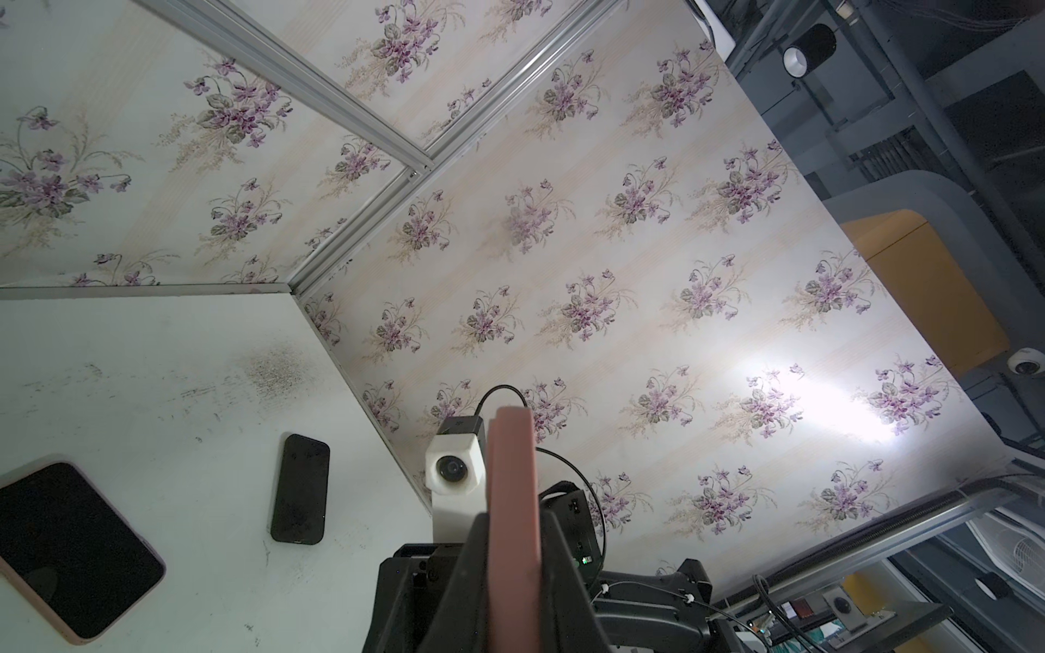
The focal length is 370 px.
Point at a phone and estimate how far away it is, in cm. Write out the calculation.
Pixel: (299, 513)
Opposite edges: (277, 486), (326, 493)
Span in the image = √((326 - 277)² + (493 - 486)²) = 49 px
Real span ≈ 7.0 cm
Depth = focal length · real span / span in the image = 370 · 7.0 / 49 = 52.9 cm
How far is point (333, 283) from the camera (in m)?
0.852
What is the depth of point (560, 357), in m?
0.783
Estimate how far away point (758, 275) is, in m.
0.696
